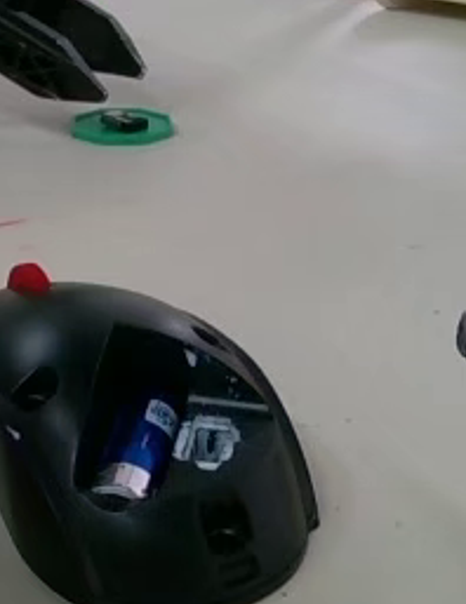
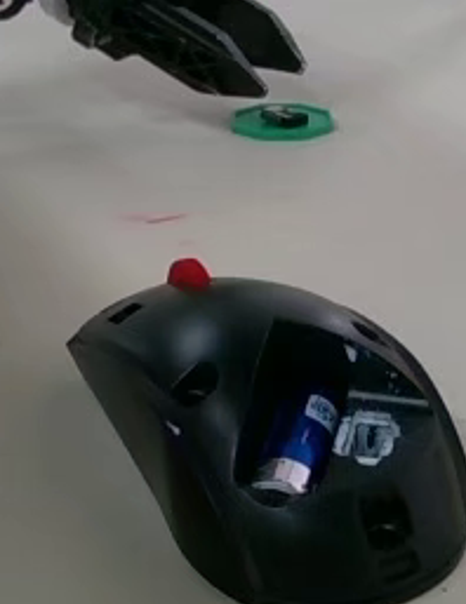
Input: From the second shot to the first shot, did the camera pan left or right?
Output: Right.
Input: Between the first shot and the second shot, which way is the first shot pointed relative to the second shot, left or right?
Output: Right.
